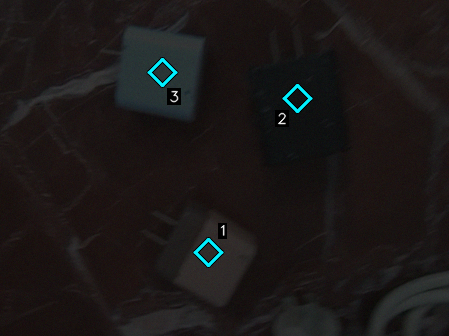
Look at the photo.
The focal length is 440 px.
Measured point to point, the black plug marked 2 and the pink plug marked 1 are 93 millimeters apart.
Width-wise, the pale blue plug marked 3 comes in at 45 millimeters.
